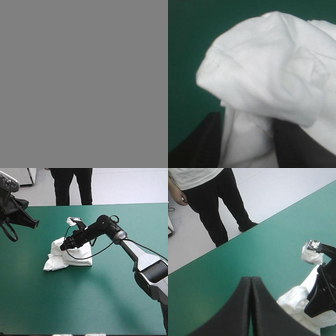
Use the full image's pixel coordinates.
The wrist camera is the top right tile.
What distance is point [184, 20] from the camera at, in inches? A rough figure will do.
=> 16 inches
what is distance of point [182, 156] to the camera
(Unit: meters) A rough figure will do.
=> 0.08 meters
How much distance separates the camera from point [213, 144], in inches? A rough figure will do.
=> 4 inches
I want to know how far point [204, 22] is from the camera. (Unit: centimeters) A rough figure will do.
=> 36 centimeters
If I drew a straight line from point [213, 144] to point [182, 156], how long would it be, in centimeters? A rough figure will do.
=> 3 centimeters
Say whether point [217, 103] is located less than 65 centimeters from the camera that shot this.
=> Yes
